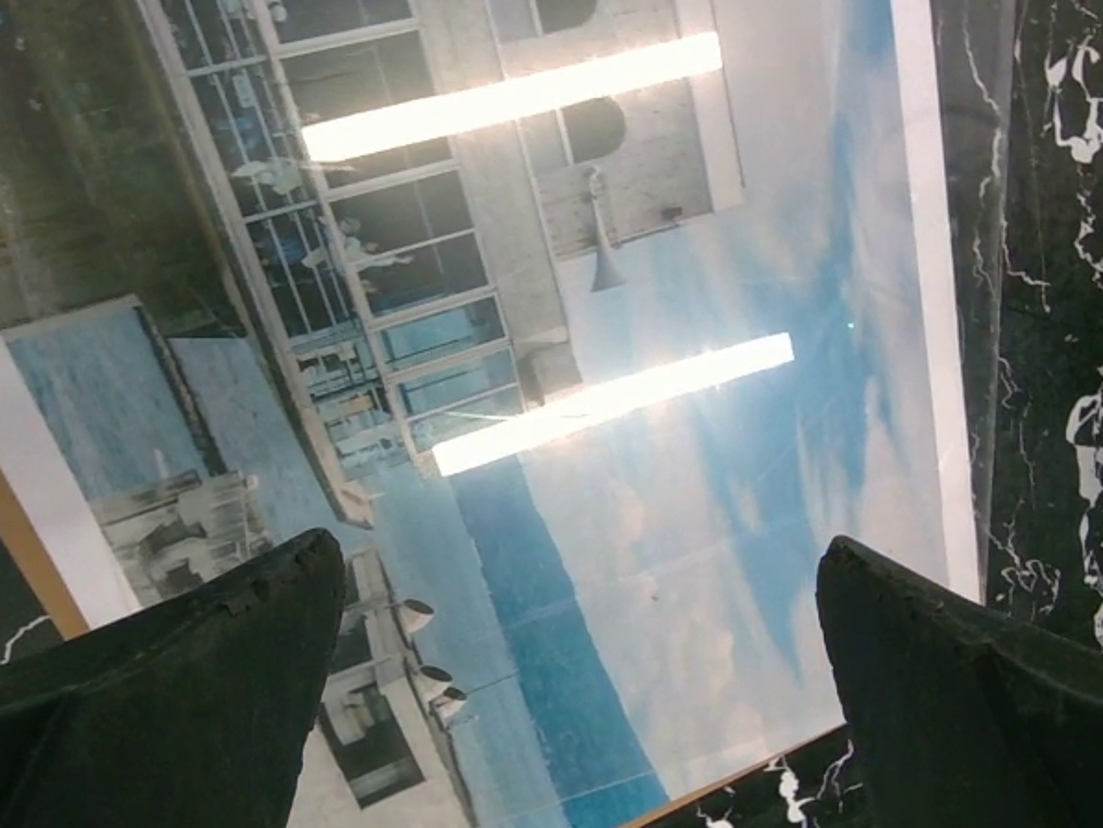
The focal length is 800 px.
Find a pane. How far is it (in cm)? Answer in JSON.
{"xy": [444, 333], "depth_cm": 23.3}
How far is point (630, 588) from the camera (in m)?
0.277
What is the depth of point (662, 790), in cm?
30.6
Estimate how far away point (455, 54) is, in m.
0.213
